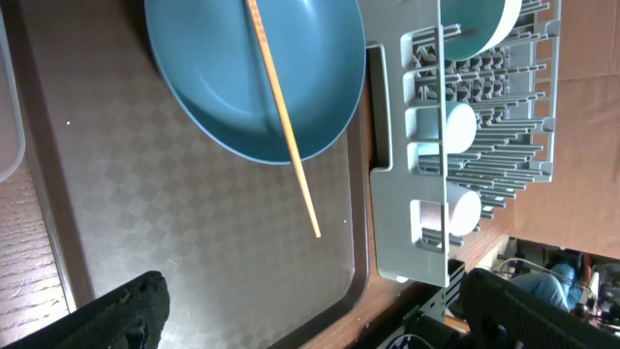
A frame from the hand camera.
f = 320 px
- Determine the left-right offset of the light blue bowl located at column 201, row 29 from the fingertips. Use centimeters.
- Left 8.9 centimeters
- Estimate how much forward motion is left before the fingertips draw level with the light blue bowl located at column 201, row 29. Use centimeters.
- 20.5 centimeters
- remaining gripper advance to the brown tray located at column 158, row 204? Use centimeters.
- 13.7 centimeters
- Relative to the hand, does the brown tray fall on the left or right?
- Left
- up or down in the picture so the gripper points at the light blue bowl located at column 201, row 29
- Up
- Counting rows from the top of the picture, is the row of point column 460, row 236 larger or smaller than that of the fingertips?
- Smaller
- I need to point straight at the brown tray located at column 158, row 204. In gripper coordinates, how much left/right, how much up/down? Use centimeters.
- Left 11.9 centimeters; down 5.5 centimeters
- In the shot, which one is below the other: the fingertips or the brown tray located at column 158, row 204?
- The fingertips
